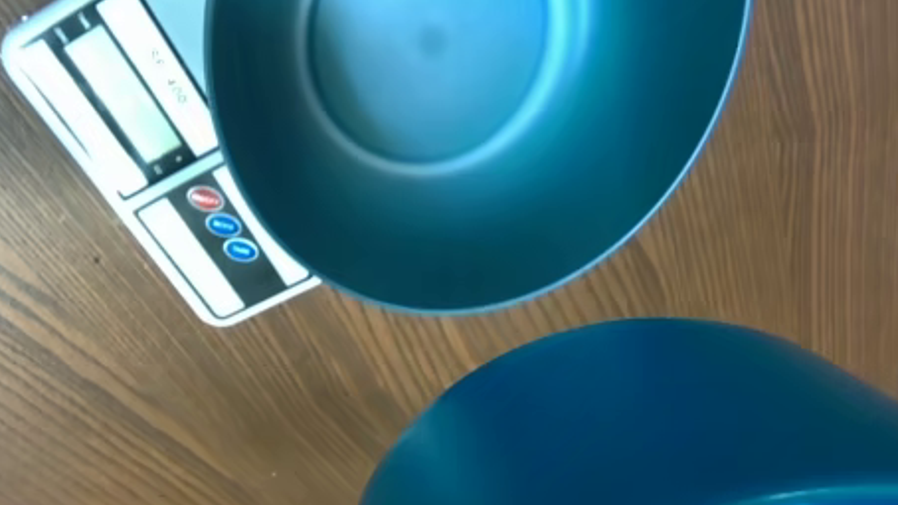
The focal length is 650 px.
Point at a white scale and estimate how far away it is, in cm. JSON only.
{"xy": [105, 54], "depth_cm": 24.3}
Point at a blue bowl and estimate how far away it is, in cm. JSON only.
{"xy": [465, 125], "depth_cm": 26.3}
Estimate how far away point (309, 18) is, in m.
0.231
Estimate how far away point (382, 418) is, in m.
0.394
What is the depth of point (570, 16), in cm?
24.1
